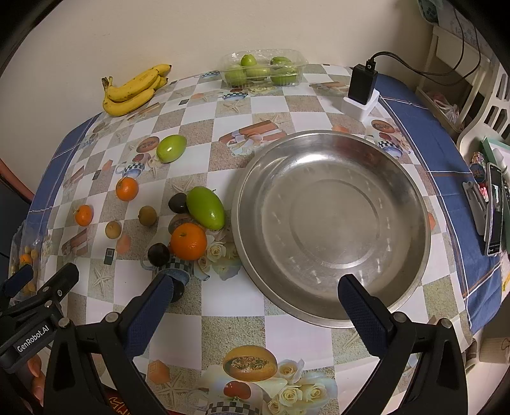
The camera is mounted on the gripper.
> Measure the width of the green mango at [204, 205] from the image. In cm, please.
Around 3.4 cm.
